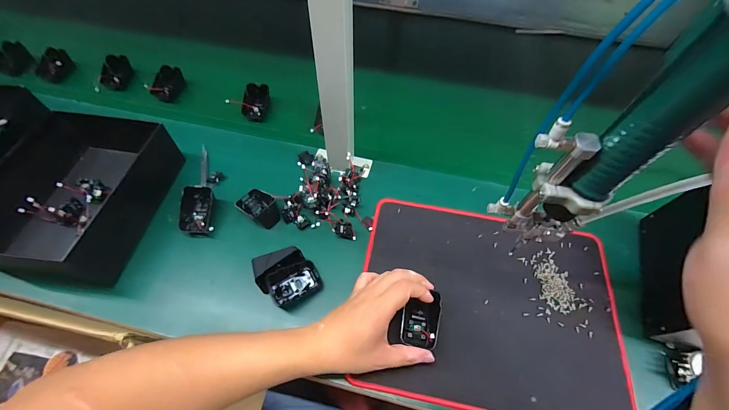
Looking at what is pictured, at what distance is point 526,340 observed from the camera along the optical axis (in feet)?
1.347

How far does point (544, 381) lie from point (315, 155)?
1.515ft

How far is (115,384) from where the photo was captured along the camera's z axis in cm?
25.2

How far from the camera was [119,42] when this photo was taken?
2.080 ft

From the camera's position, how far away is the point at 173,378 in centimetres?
27.7

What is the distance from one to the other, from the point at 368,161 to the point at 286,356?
33.2cm

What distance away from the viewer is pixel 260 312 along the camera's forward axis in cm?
44.2

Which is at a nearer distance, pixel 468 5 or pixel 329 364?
pixel 329 364

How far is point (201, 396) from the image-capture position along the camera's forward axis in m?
0.294

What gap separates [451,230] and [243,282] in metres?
0.312

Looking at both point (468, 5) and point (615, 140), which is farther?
point (468, 5)

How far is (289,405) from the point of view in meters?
0.593

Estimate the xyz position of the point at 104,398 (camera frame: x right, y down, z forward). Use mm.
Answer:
(-202, 150, 248)

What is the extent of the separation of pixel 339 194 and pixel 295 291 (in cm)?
16.7

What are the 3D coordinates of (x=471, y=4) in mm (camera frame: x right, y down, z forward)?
(270, -508, 808)

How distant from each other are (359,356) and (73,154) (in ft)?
1.828

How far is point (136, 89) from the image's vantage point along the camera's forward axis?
642 millimetres

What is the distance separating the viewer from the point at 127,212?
44.6cm

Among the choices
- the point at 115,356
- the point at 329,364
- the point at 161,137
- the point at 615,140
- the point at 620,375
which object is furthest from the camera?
the point at 161,137

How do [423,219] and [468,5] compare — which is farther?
[468,5]

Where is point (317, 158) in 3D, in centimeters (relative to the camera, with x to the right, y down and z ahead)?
(-8.3, -8.2, 55.6)

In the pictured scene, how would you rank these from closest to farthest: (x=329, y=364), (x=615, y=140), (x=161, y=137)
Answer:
(x=615, y=140) < (x=329, y=364) < (x=161, y=137)

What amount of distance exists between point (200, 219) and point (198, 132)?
0.169 m
